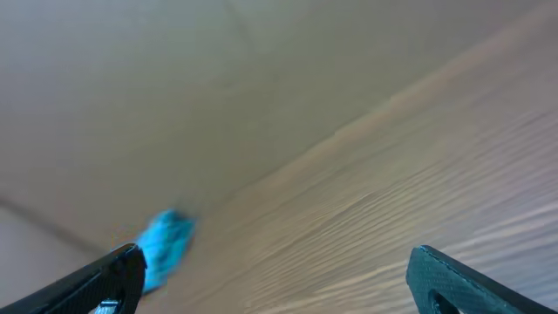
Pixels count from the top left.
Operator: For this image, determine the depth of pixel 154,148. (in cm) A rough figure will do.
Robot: 70 cm
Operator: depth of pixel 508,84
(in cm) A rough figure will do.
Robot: 37 cm
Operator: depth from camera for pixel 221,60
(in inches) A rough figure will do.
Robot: 23 in
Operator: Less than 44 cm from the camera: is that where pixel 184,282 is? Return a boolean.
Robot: false
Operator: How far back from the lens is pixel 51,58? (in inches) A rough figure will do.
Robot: 24 in
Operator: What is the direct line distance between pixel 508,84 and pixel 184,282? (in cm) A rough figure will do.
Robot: 64 cm
